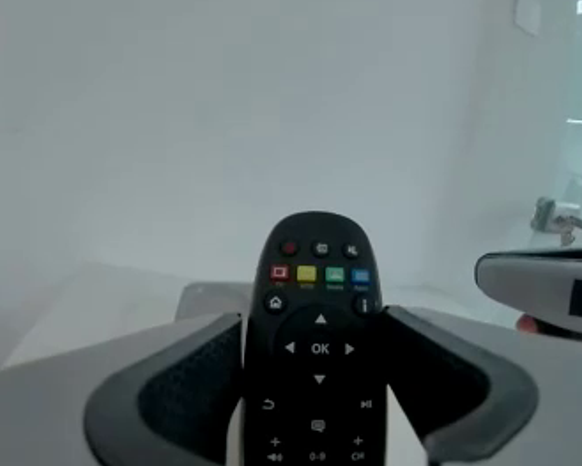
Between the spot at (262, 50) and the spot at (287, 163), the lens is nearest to the spot at (262, 50).
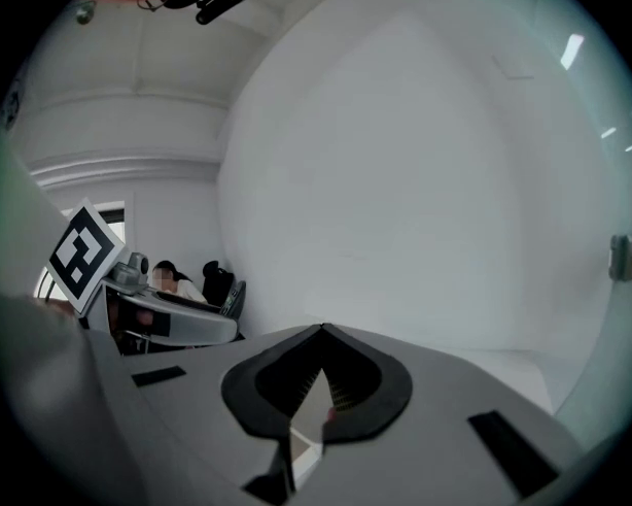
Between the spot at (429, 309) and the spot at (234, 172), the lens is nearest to the spot at (429, 309).
